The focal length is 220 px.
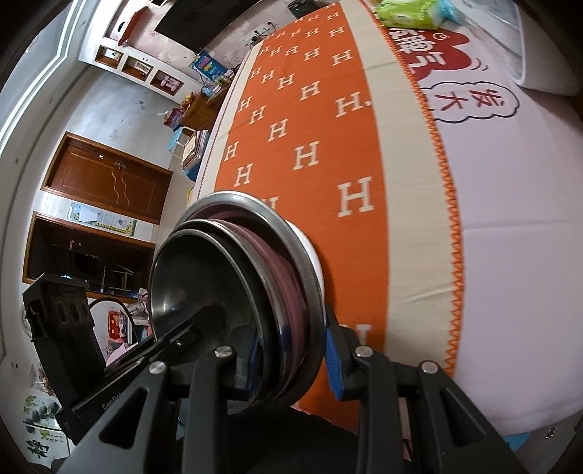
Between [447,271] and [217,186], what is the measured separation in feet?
1.521

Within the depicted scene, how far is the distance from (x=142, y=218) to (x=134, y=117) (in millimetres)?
1735

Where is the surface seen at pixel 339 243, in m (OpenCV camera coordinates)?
(0.055, -0.009, 0.260)

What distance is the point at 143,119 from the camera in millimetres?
2557

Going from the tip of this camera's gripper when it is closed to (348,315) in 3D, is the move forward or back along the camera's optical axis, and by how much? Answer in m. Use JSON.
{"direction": "forward", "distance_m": 0.105}

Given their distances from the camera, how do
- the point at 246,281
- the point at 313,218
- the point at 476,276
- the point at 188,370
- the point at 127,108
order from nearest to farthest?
the point at 188,370 → the point at 246,281 → the point at 476,276 → the point at 313,218 → the point at 127,108

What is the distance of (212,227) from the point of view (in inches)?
4.67

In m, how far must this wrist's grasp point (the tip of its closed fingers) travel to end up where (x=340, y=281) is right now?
0.131

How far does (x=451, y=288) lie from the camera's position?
0.567 ft

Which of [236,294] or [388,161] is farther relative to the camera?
[388,161]

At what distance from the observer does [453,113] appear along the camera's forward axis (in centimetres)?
18.8

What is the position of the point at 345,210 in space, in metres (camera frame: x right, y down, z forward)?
(0.064, -0.050, 0.264)

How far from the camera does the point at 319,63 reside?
36.1 cm

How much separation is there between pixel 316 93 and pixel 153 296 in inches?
16.24

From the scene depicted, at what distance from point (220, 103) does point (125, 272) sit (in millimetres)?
3406

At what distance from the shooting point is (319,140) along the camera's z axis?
0.313 meters

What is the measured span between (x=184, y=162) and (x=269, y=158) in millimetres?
1162

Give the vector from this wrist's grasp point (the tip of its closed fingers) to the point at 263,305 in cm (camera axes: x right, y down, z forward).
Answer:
(-1.4, -1.2, -3.2)

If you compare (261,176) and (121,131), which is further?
(121,131)

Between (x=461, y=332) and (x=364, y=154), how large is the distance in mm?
239

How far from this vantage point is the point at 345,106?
0.965ft

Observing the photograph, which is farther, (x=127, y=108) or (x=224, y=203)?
(x=127, y=108)

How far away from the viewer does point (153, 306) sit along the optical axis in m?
0.145

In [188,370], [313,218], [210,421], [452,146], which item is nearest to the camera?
[210,421]

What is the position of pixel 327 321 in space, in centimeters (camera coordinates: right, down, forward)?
(1.7, 3.4, 10.3)

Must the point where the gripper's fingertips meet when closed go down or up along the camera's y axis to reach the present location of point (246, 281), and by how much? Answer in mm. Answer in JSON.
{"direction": "up", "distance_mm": 23}

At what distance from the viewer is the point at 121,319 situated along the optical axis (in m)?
2.089
